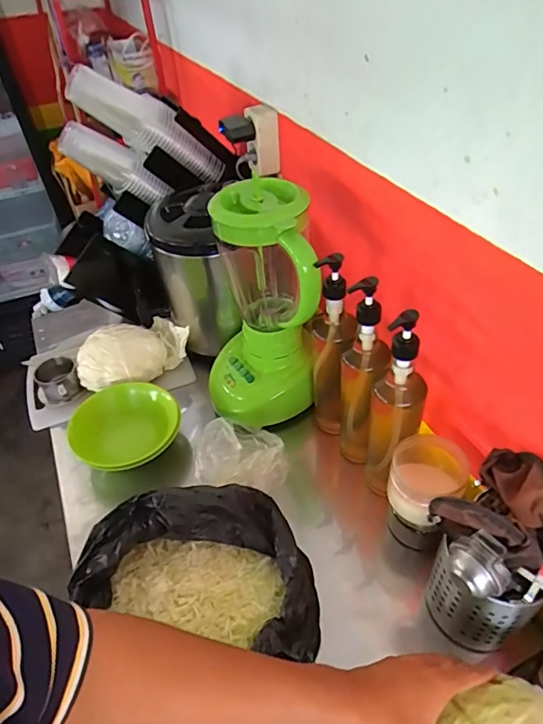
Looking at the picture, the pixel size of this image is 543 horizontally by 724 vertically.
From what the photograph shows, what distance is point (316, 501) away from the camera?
3.535 feet

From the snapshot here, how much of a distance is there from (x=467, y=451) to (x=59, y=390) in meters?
0.678

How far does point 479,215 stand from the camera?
473 mm

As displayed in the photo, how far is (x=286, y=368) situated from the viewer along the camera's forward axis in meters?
0.801

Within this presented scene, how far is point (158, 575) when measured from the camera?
24.00 inches

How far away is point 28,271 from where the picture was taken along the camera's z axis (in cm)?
189.5

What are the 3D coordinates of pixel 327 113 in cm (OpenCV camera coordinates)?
(7.9, -35.0, 68.5)

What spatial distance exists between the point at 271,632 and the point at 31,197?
5.758ft

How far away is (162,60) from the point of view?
1.386m

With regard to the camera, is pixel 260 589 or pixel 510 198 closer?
pixel 510 198

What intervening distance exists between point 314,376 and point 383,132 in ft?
1.170

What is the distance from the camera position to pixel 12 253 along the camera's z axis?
184.4cm

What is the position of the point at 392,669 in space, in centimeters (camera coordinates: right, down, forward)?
(11.0, 27.9, 44.0)

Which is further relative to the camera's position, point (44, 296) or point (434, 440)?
point (44, 296)

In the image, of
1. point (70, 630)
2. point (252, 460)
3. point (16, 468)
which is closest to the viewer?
point (70, 630)

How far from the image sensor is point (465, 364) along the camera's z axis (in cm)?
57.1

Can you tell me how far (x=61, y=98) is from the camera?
49.98 inches

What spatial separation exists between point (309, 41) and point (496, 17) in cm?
30.3

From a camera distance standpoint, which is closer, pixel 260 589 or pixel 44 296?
pixel 260 589

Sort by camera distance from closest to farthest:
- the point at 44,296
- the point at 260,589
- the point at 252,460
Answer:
the point at 260,589 < the point at 252,460 < the point at 44,296

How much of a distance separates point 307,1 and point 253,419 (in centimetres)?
57.9

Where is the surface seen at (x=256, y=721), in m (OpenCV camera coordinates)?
(-0.012, 0.270, 0.365)
